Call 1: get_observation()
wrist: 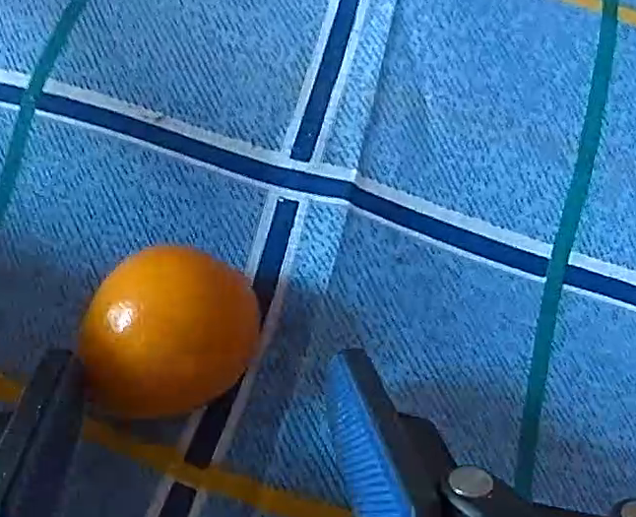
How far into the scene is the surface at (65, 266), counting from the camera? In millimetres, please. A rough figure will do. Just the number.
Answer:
144
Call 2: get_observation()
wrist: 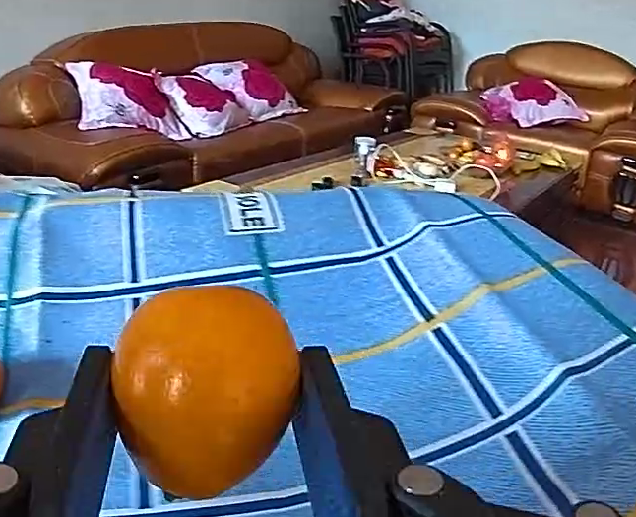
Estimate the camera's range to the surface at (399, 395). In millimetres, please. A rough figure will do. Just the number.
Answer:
282
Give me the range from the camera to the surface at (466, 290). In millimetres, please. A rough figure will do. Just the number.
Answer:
324
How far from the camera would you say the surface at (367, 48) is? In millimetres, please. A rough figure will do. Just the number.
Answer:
3760
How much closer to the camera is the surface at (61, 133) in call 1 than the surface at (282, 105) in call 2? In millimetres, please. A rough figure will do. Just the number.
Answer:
2855
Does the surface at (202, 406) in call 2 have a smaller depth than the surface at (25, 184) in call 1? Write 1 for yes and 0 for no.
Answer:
1
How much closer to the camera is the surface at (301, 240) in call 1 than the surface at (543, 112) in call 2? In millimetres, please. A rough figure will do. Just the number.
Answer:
2871
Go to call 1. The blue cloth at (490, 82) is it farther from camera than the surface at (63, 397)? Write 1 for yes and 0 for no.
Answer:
1
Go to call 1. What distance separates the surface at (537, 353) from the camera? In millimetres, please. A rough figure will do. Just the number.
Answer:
152
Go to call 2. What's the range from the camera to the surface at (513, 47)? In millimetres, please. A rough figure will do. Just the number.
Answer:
3790
